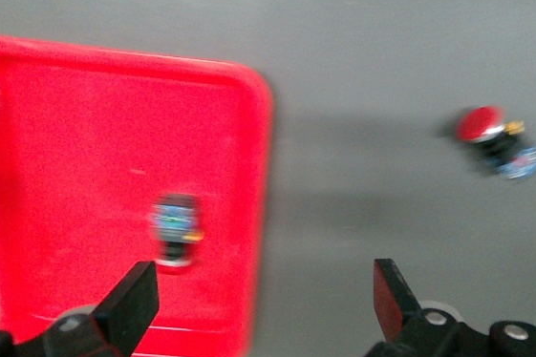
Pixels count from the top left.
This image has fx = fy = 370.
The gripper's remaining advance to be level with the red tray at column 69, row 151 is 0.199 m.
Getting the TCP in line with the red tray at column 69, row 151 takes 0.206 m to the left and 0.038 m up.
